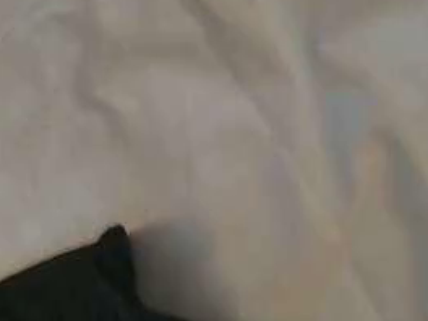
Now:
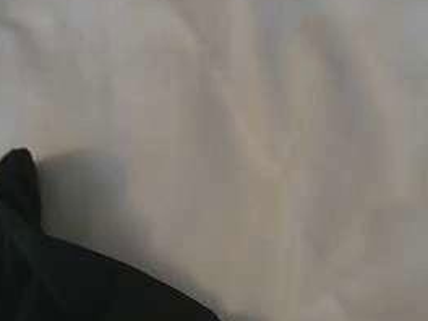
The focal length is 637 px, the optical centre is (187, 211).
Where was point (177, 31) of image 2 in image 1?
[248, 116]
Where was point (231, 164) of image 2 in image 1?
[302, 240]
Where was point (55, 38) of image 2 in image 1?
[140, 119]
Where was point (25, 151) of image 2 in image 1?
[120, 228]
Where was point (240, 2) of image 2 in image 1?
[303, 91]
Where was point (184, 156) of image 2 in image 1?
[260, 231]
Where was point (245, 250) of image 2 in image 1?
[318, 318]
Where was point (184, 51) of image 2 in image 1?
[255, 134]
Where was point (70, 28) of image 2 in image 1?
[152, 110]
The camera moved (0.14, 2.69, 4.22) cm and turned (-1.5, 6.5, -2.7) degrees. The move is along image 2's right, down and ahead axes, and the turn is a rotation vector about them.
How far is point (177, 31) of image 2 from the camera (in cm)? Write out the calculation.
Match in image 1: (248, 116)
Lens distortion: small
Corrected for the turn = (248, 116) rotated by (1.5, -6.5, 2.7) degrees = (180, 101)
Parallax in y = 101 - 31 = 70 px
Pixels from centre = 101 - 211 = -110 px
Depth = (focal length × move down - pixels from centre × move ahead) / parallax = (637 × 2.69 - (-110) × 4.22) / 70 = (1713.53 - (-464.2)) / 70 = 2177.73 / 70 = 31.1 cm
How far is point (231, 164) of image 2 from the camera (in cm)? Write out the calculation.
Match in image 1: (302, 240)
Lens distortion: small
Corrected for the turn = (302, 240) rotated by (1.5, -6.5, 2.7) degrees = (227, 227)
Parallax in y = 227 - 164 = 63 px
Pixels from centre = 227 - 211 = 16 px
Depth = (focal length × move down - pixels from centre × move ahead) / parallax = (637 × 2.69 - 16 × 4.22) / 63 = (1713.53 - 67.52) / 63 = 1646.01 / 63 = 26.1 cm
